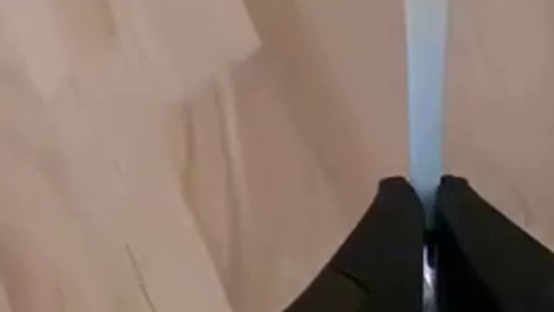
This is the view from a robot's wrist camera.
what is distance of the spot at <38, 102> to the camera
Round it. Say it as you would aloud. twenty-five centimetres
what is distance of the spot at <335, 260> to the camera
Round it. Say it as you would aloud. eight centimetres
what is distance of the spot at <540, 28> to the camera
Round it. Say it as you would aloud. fifteen centimetres
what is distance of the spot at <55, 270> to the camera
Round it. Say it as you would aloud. twenty-five centimetres
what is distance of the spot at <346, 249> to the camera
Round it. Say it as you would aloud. eight centimetres
